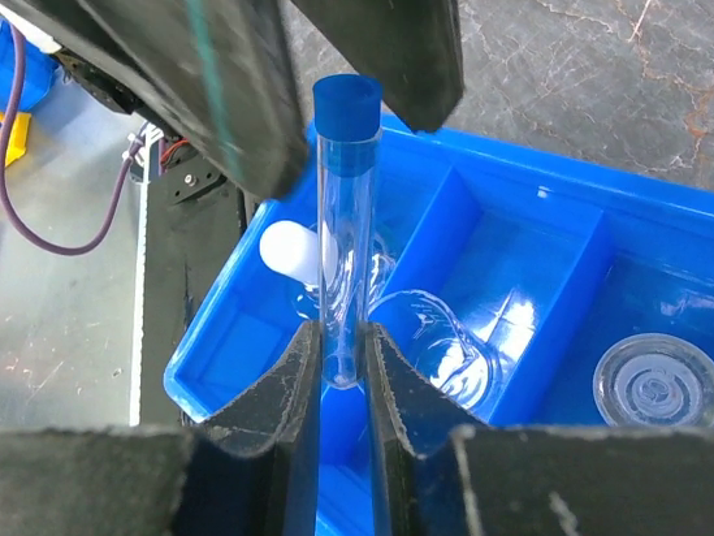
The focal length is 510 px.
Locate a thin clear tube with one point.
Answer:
(343, 214)

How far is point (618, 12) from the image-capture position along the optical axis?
0.33 metres

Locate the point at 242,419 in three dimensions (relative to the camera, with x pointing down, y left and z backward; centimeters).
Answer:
(2.4, 1.8, -8.0)

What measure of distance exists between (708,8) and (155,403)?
46.8 cm

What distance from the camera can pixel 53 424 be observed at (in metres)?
0.47

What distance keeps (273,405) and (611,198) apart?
0.18m

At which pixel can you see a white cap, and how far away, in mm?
(289, 250), 256 mm

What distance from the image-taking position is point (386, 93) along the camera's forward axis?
0.368ft

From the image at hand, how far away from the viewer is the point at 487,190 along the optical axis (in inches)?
11.04

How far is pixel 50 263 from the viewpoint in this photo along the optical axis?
0.57 m

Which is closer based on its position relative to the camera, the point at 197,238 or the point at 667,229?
the point at 667,229

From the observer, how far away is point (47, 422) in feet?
1.55

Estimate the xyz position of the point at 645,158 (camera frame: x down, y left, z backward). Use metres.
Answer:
(-0.062, -0.164, -0.289)

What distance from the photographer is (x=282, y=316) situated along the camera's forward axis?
34.4 centimetres

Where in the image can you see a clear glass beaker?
(438, 337)

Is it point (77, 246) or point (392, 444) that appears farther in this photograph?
point (77, 246)

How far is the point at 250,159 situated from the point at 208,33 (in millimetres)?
18

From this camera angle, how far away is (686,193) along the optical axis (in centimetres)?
19.2

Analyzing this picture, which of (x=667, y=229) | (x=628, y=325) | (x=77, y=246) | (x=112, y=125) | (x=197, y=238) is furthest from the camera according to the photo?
(x=112, y=125)

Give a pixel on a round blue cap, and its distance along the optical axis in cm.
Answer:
(346, 99), 9.1 cm

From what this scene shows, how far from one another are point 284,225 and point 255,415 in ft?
0.60
